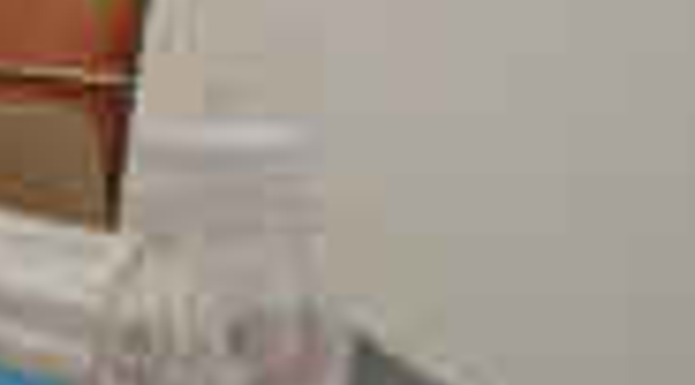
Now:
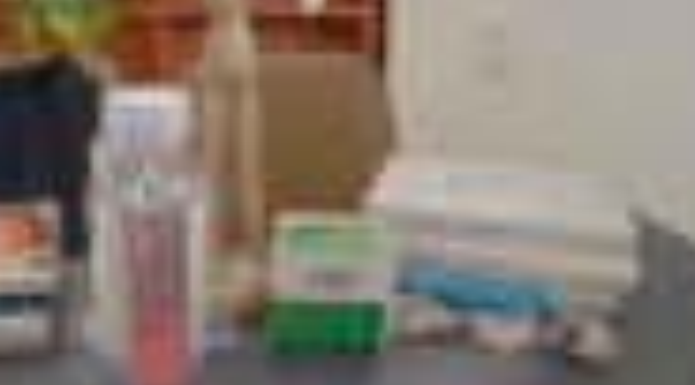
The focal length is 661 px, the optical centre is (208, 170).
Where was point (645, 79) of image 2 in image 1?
[353, 152]
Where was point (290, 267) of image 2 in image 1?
out of view
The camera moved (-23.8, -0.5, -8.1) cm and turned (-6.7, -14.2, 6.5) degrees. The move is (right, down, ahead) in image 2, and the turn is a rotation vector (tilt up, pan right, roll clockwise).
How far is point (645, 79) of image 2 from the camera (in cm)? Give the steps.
Match in image 1: (353, 152)
Lens distortion: too large to triangulate
Estimated depth: about 66.3 cm
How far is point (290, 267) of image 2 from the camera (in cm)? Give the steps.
Match in image 1: out of view, so can't triangulate
Estimated depth: about 43.4 cm
